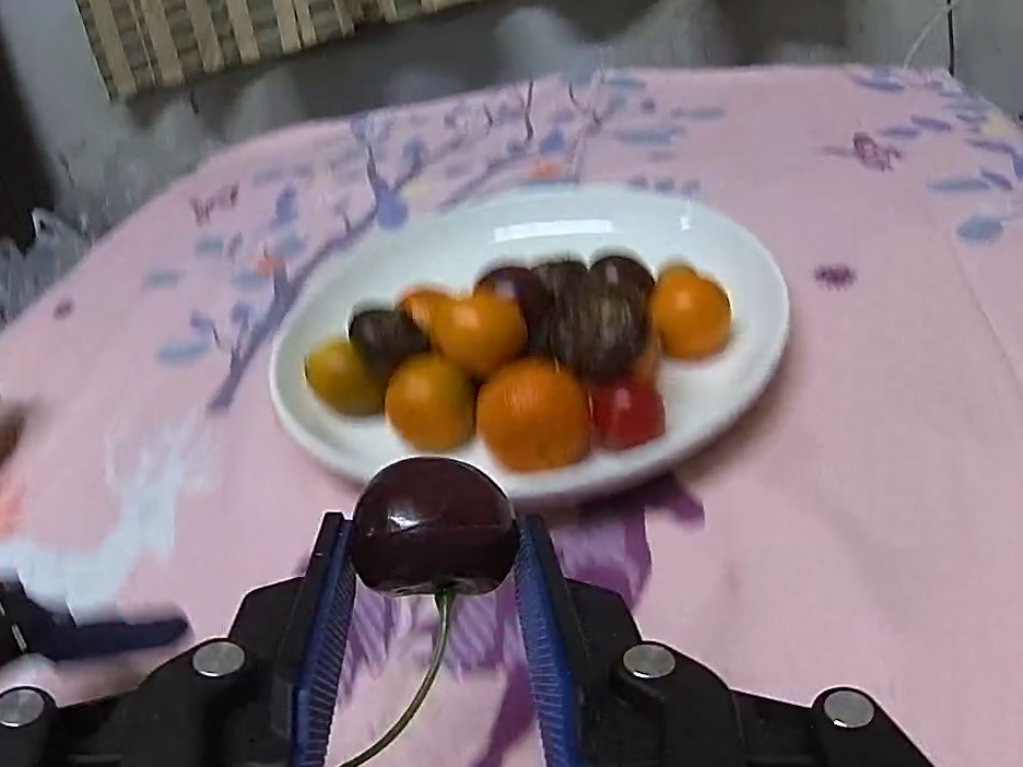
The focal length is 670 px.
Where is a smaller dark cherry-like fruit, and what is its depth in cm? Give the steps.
Position in the image: (434, 524)
Edge pixels: (352, 526), (516, 526)
Size in pixels = 516 - 352 = 164 px
True size ≈ 2.9 cm
Distance = focal length * true size / size in pixels = 670 * 2.9 / 164 = 11.8 cm
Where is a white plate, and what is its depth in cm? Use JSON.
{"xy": [550, 223], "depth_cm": 41.0}
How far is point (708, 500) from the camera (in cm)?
23.3
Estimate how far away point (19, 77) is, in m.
1.371
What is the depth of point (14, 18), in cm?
126.8
